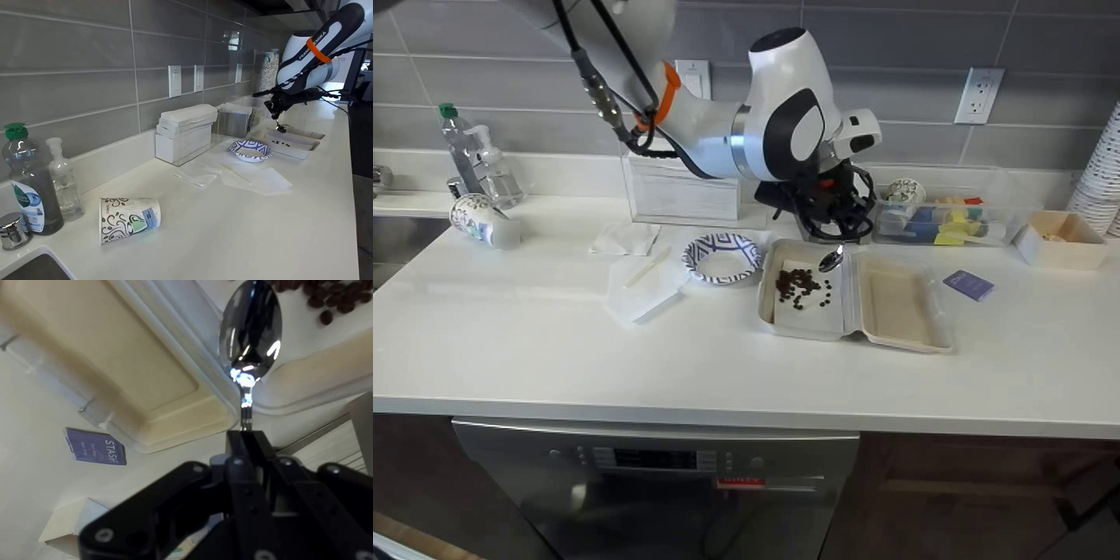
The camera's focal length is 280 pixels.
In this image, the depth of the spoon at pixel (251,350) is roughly 15.8 cm.
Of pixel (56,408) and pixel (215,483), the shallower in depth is pixel (215,483).
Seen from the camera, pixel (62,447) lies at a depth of 41.2 cm.
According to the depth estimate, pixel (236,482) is 10.4 cm from the camera.
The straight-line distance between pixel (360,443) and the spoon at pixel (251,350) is 14.3 cm.
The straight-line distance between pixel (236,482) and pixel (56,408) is 30.6 cm.
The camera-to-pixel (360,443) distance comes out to 23.3 cm.
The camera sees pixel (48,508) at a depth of 59.3 cm.
